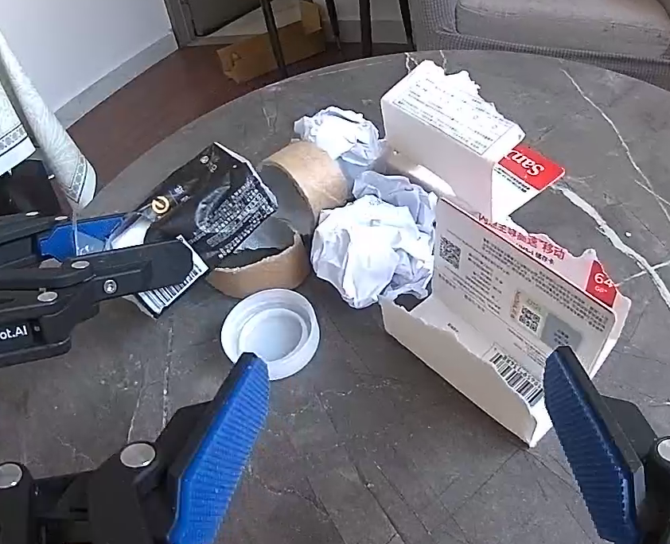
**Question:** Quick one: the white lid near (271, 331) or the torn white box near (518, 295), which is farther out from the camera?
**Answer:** Probably the white lid.

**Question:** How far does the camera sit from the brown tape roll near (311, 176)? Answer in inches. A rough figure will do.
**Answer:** Close to 8 inches.

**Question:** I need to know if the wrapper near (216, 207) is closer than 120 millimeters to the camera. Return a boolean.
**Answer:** false

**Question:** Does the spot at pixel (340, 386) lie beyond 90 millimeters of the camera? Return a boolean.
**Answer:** true

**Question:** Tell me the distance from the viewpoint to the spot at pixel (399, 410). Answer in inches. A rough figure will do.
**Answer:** Approximately 7 inches.

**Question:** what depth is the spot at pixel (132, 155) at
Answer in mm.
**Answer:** Roughly 1508 millimeters from the viewpoint.

